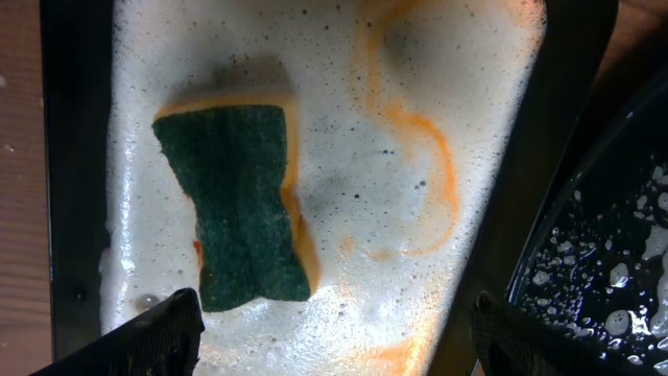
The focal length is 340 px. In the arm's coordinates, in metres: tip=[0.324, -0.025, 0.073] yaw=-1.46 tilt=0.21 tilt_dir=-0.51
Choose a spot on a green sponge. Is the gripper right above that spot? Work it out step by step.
Green sponge: at (239, 204)
Going straight down, the gripper lands at: (315, 212)
Gap right in the image: about -0.032 m
Gap up in the image: about 0.015 m
Image right, in the arm's axes = (cos(yaw), sin(yaw)) = (cos(-1.46), sin(-1.46)) = (0.111, -0.994)
Image up, in the arm's axes = (-sin(yaw), cos(yaw)) = (0.994, 0.111)
Move = gap right * image right + gap up * image up = -0.032 * (0.111, -0.994) + 0.015 * (0.994, 0.111) = (0.011, 0.033) m
Goal = tip + move = (0.324, -0.025) + (0.011, 0.033) = (0.335, 0.008) m
Distance to move = sqrt(0.011^2 + 0.033^2) = 0.035 m
Lined up (within 0.02 m)? 0.035 >= 0.02, so no
